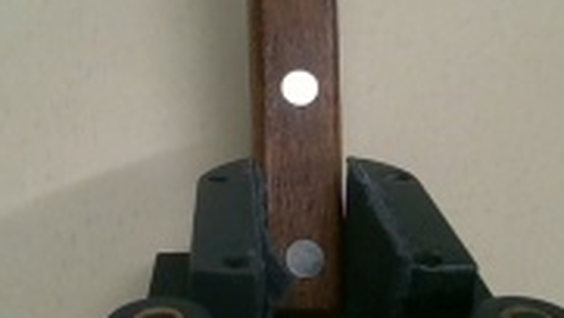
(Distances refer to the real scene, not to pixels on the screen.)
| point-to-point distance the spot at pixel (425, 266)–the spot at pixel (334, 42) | 40mm |
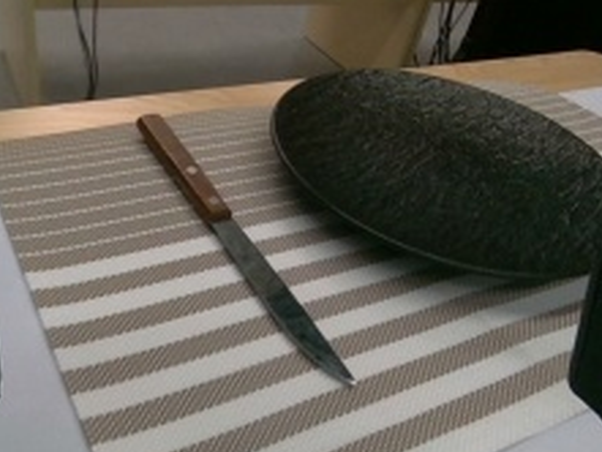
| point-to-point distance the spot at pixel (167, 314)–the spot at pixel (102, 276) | 36mm |
